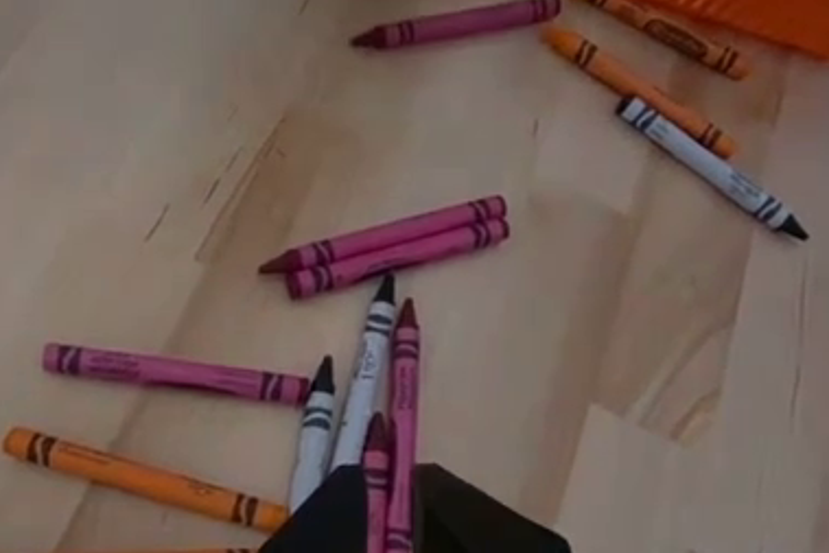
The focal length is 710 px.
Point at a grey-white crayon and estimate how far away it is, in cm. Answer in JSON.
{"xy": [637, 112], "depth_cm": 27.9}
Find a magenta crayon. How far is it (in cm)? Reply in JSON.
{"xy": [375, 239], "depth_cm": 24.2}
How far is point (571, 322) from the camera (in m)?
0.253
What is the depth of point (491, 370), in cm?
24.1
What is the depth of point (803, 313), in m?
0.273
